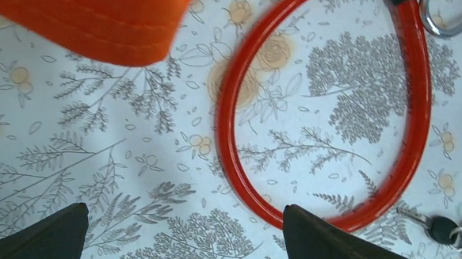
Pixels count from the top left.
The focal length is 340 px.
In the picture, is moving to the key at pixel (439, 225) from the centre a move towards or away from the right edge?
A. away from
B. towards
B
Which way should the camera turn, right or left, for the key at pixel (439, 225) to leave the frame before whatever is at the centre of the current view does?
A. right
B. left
B
